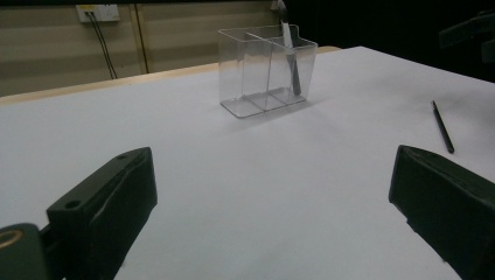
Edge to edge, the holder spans 0.131 m.
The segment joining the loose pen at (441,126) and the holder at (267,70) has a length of 0.246 m.
